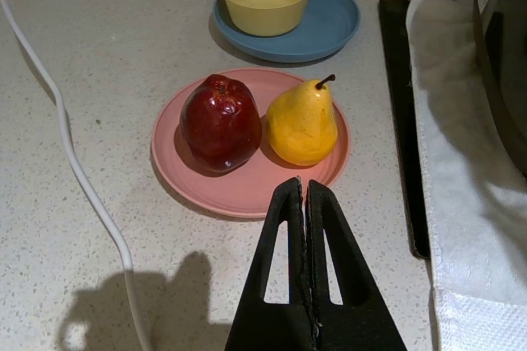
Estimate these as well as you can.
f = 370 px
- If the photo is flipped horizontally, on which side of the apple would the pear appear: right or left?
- left
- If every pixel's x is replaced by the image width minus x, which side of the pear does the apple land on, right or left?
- right
